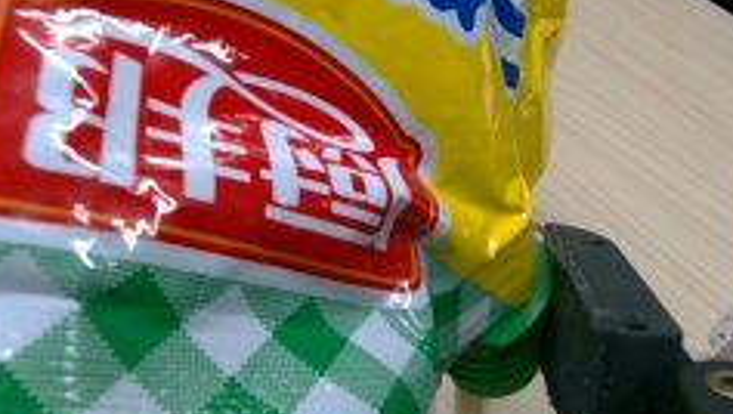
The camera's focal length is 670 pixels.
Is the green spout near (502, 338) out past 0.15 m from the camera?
no

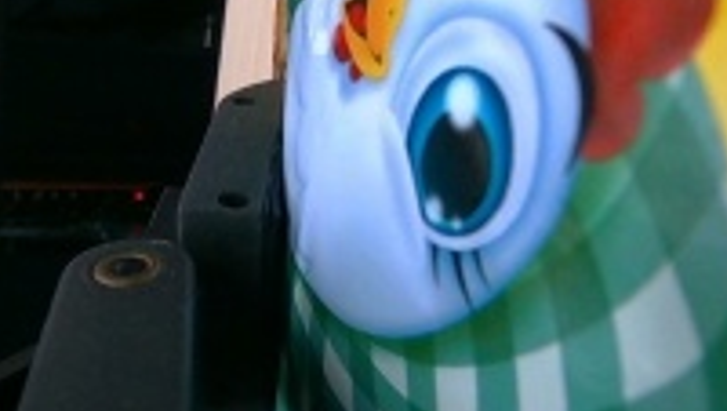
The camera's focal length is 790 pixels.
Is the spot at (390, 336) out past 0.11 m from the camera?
no

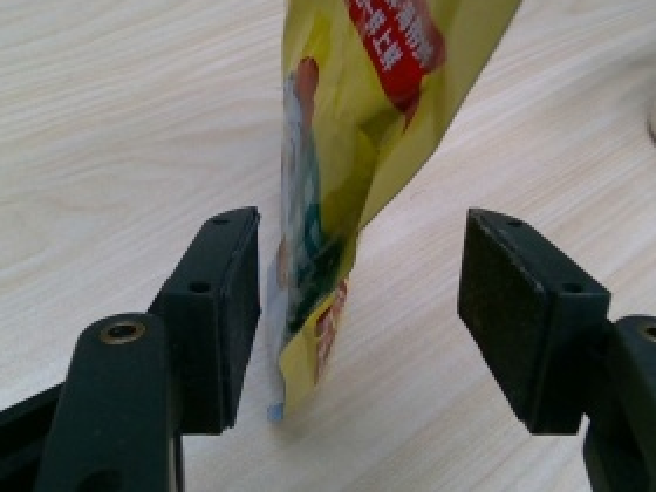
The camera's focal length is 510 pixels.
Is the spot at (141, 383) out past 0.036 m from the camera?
yes

